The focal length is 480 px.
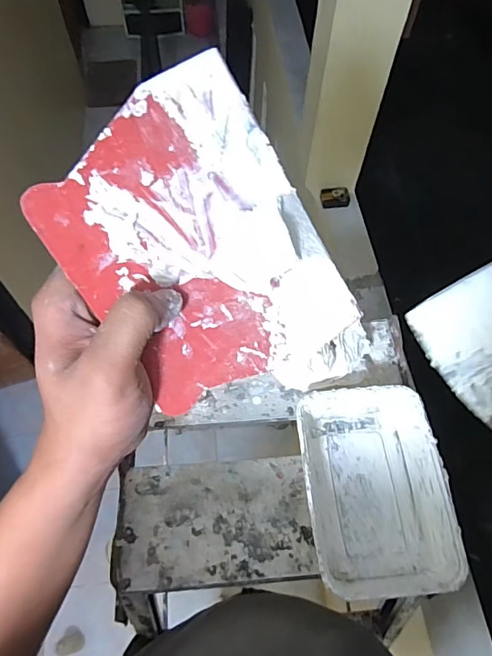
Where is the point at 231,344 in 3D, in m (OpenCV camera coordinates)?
(-0.008, 0.010, 0.268)

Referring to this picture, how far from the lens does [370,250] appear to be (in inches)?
61.89

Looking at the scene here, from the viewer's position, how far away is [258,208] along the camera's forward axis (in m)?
0.268

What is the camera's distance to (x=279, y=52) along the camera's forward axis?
234.3 centimetres

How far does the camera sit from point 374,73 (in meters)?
1.318

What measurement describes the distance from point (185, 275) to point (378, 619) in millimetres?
620

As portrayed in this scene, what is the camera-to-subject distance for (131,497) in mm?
443

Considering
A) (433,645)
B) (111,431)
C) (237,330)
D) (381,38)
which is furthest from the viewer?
(381,38)

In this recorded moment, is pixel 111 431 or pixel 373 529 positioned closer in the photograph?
pixel 111 431

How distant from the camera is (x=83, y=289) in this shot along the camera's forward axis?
0.240 metres

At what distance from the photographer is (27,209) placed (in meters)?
0.227

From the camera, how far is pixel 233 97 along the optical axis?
261mm

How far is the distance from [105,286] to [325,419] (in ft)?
0.994

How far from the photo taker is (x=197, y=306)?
26.1 centimetres

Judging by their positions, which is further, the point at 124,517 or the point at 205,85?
the point at 124,517

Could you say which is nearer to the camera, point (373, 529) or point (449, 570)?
point (449, 570)

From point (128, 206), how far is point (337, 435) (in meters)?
0.320

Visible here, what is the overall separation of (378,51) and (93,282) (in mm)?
1321

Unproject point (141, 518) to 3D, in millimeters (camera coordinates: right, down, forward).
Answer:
(-95, 174, 435)

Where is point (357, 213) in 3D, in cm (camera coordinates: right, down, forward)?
(38.6, -40.0, 165.6)

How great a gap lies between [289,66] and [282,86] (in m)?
0.091

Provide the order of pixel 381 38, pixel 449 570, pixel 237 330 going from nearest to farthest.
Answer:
pixel 237 330
pixel 449 570
pixel 381 38

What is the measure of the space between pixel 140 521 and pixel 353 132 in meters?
1.386
